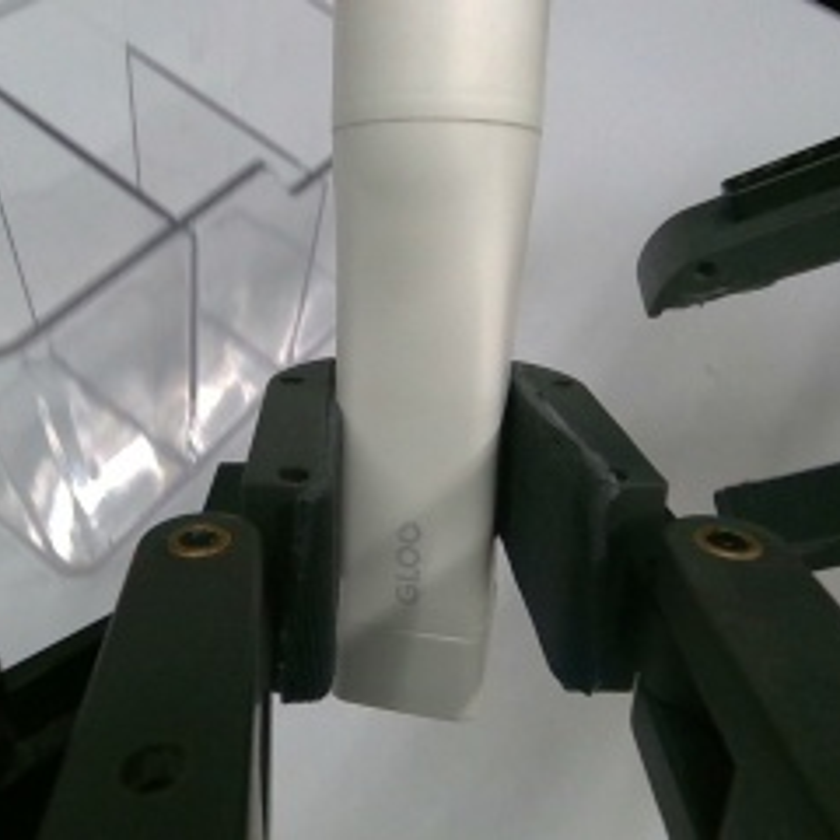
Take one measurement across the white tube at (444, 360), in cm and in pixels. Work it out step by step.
True size ≈ 2.1 cm
Edge pixels: (337, 360), (509, 360)
Apparent size = 509 - 337 = 172 px
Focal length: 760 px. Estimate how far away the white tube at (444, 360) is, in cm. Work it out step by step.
Distance from the camera = focal length · true size / apparent size = 760 · 2.1 / 172 = 9.3 cm
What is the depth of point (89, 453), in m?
0.15
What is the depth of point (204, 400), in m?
0.19
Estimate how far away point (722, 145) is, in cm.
34.8
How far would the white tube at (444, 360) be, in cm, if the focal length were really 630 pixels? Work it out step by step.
Distance from the camera = focal length · true size / apparent size = 630 · 2.1 / 172 = 7.7 cm
